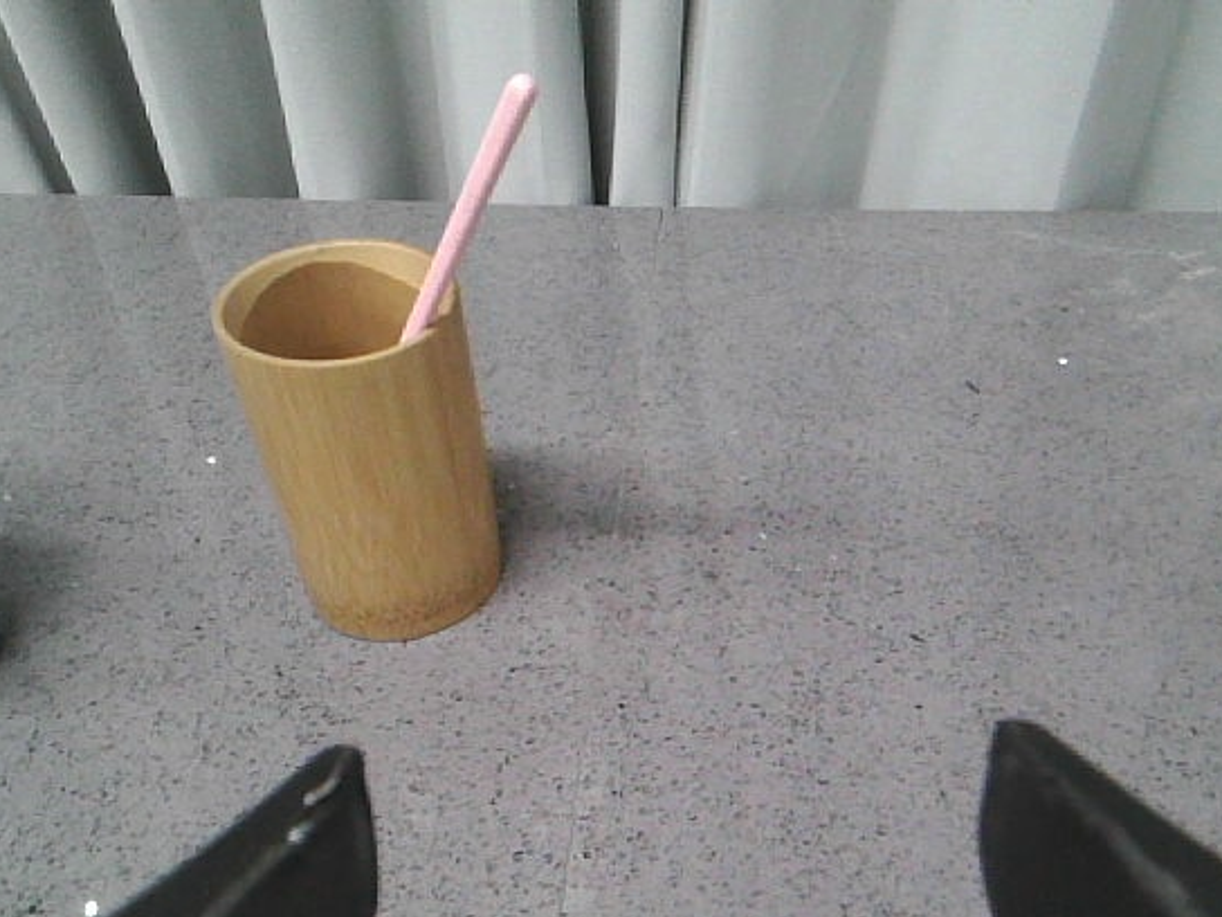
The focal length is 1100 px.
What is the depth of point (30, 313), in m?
0.607
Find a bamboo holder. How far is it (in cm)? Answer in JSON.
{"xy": [365, 421], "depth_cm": 35.1}
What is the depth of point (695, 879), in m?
0.350
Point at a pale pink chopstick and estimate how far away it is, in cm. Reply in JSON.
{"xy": [520, 95], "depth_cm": 28.7}
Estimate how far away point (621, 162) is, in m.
0.685
